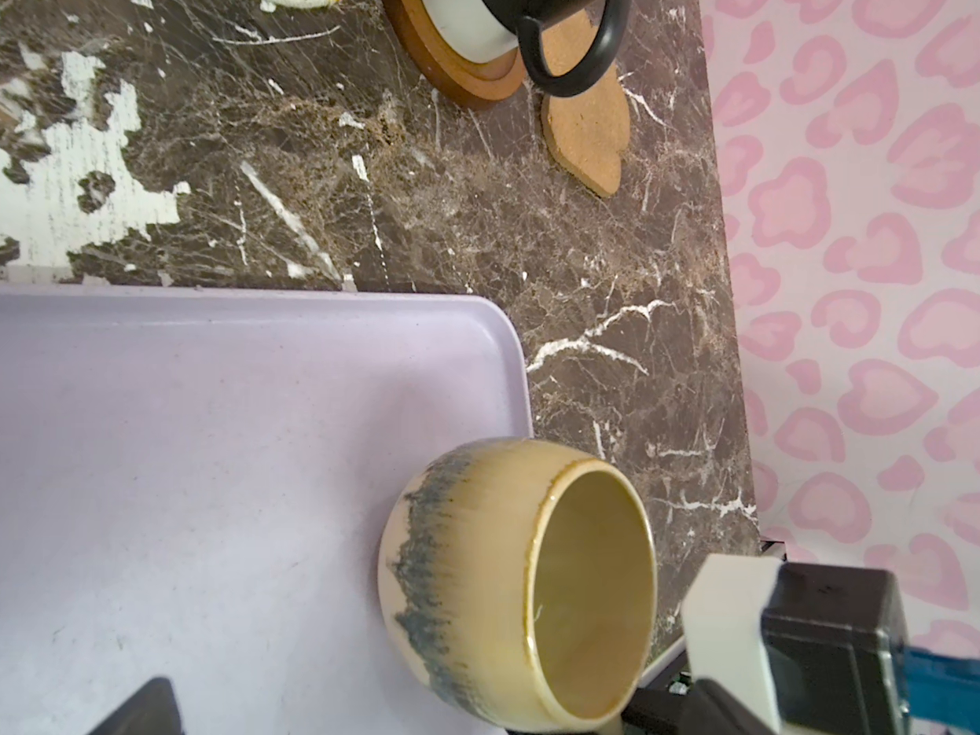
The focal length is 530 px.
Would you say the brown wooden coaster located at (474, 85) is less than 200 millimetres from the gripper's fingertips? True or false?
False

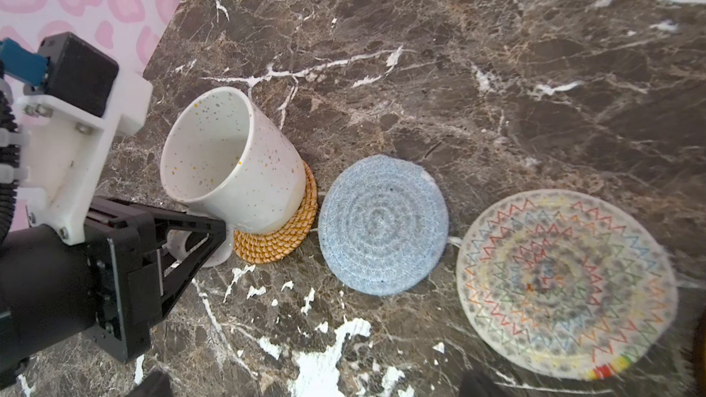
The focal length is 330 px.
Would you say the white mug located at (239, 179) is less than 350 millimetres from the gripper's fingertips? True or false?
True

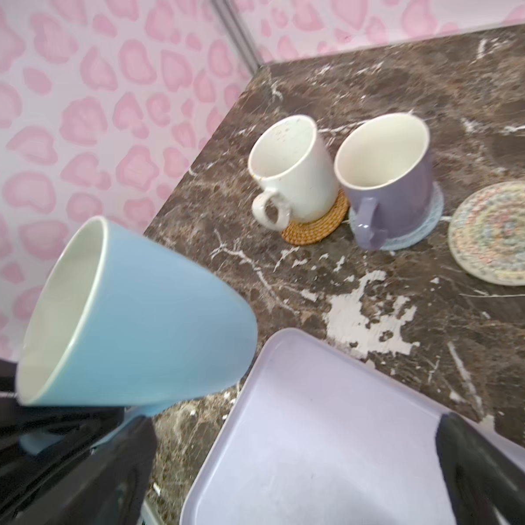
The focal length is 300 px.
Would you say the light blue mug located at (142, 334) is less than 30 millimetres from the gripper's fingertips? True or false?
False

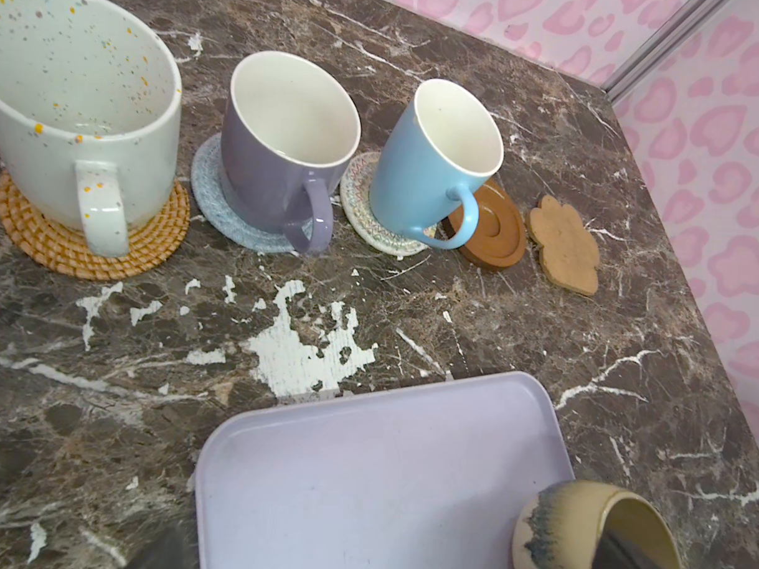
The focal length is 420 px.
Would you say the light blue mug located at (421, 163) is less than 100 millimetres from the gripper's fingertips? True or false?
False

